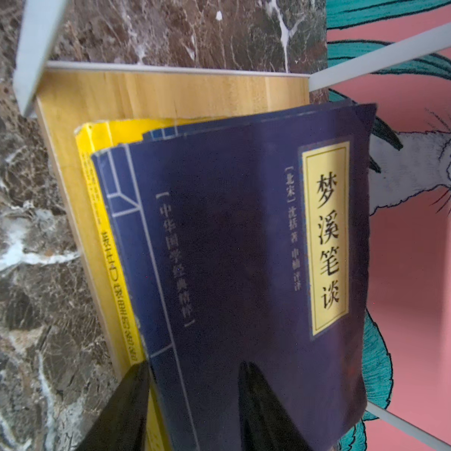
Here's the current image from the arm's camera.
Operator: is the navy book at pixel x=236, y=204 left of your jaws?
[A] Yes
[B] No
Robot: [B]
Operator: What camera-frame translation would place the navy book at pixel x=236, y=204 exactly where the yellow label at pixel x=326, y=177 is (left/right, up/down, forward/back)?
[A] right by 4.7 cm, up by 1.4 cm, forward by 2.2 cm
[B] left by 4.7 cm, up by 1.4 cm, forward by 2.2 cm
Robot: [A]
